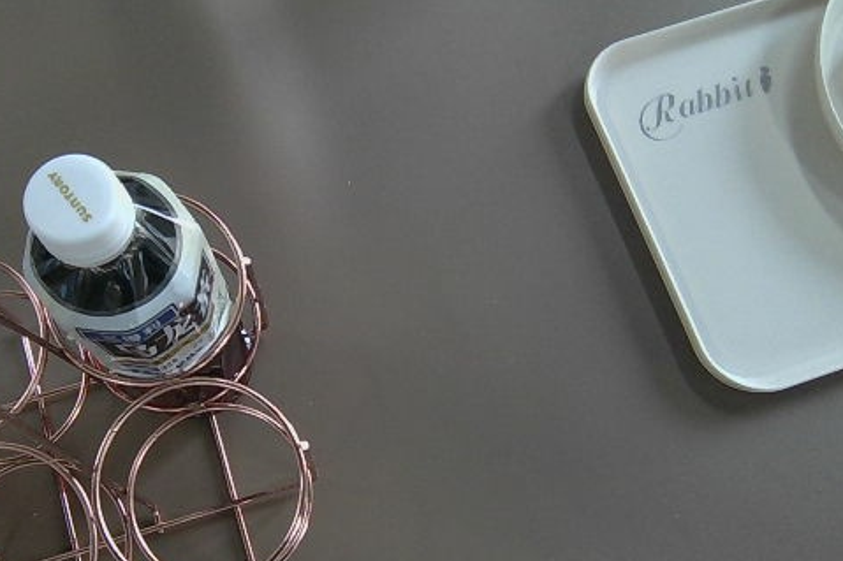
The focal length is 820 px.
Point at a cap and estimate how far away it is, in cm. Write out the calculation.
Position in the image: (78, 206)
Edge pixels: (44, 164), (114, 257)
Apparent size = sqrt((114 - 44)^2 + (257 - 164)^2) = 116 px
Physical size: about 3.4 cm
Depth = focal length * physical size / apparent size = 820 * 3.4 / 116 = 24.0 cm
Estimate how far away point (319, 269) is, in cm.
46.6
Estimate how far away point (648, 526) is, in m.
0.43
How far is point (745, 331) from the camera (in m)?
0.45
